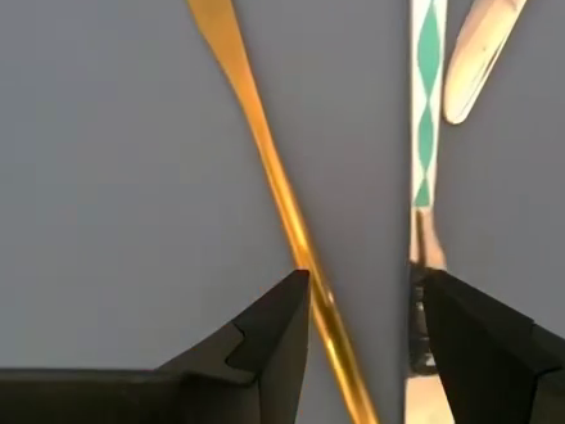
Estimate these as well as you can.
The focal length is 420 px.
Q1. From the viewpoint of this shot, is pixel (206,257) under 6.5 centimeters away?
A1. No.

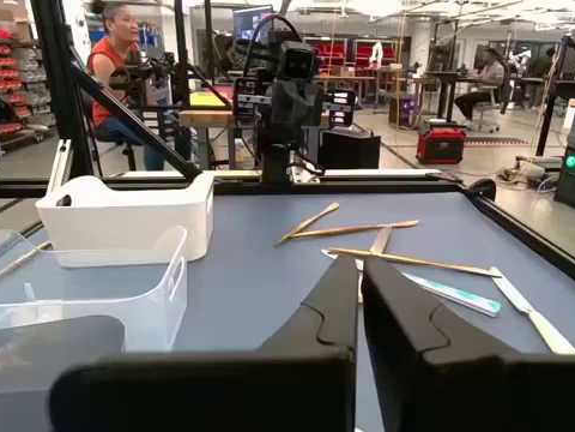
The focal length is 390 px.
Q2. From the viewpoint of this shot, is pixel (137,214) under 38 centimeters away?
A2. No.

